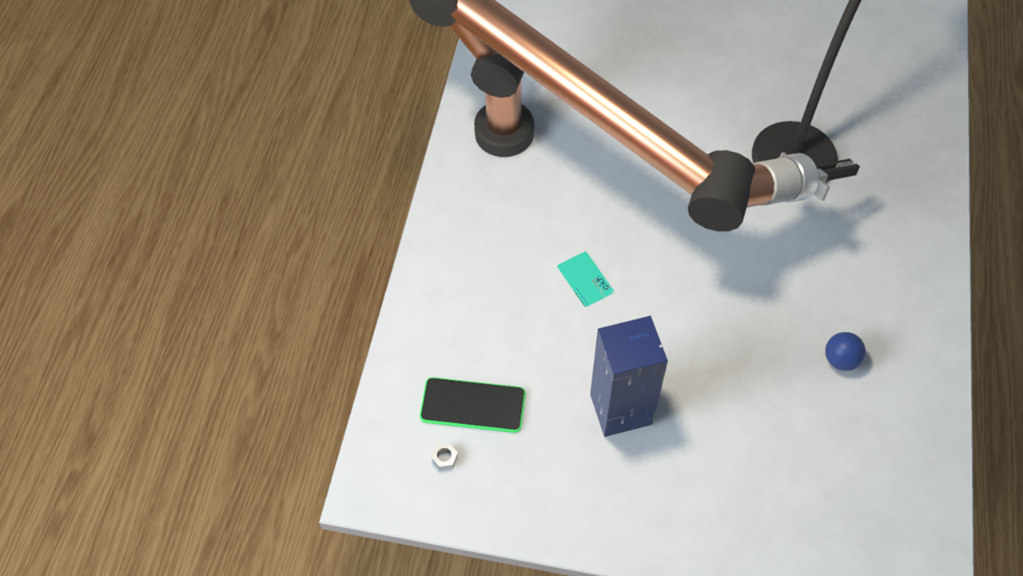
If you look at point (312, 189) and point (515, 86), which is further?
point (312, 189)

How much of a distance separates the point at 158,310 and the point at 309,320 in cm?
36.6

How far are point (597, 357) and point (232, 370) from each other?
4.449 feet

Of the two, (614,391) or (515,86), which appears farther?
(515,86)

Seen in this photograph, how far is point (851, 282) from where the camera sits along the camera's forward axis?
1.73 m

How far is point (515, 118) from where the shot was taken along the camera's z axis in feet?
5.95

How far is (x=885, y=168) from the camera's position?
1.84m

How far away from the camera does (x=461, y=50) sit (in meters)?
1.98

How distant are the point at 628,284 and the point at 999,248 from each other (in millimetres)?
1459

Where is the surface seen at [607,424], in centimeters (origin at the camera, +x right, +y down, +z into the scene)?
(13.3, 18.9, 157.1)

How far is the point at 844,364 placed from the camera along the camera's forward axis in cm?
162.1

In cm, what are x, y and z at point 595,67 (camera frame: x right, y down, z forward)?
(14.5, -37.9, 195.5)

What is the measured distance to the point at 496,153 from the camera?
184.9 cm

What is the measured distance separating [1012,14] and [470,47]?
212.1 cm

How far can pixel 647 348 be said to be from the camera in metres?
1.45

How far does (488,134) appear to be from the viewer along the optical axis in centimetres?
184.1

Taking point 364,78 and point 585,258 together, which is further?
point 364,78
